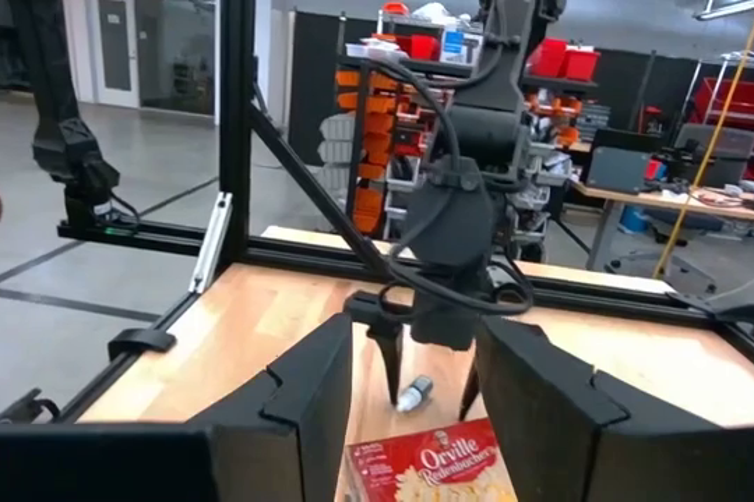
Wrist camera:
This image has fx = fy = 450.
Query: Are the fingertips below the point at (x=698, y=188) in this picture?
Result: yes
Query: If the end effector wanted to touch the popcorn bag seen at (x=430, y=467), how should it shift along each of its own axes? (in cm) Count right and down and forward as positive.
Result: +4, +22, +17
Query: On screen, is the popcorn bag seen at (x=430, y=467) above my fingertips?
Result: no
